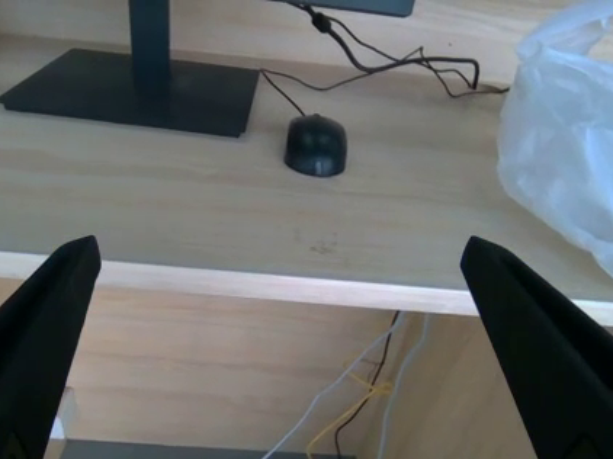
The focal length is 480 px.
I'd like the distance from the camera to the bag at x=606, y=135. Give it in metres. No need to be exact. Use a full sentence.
The bag at x=606, y=135 sits 0.30 metres from the camera.

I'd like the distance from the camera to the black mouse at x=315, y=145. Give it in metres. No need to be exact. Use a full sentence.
The black mouse at x=315, y=145 sits 0.39 metres from the camera.

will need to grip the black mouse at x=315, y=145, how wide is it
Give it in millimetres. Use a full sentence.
The breadth of the black mouse at x=315, y=145 is about 50 millimetres.

